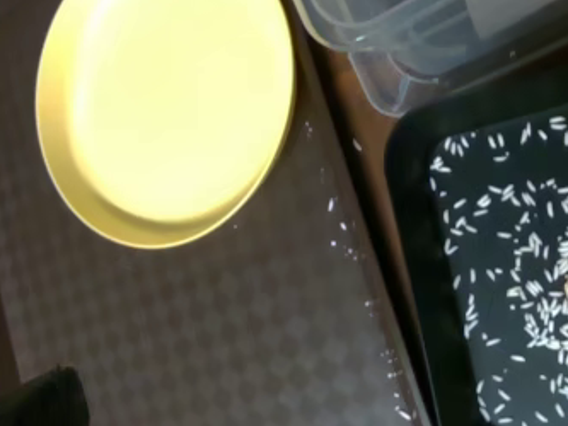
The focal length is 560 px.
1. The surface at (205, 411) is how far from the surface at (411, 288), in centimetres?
It's about 15.4 centimetres.
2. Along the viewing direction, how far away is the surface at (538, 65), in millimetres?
Its depth is about 242 millimetres.
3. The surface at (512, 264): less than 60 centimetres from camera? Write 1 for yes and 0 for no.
1
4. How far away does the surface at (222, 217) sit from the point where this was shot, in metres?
0.313 metres from the camera.
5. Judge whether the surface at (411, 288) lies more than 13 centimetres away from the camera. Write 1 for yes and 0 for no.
1
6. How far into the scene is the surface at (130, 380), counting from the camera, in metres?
That's 0.362 metres.
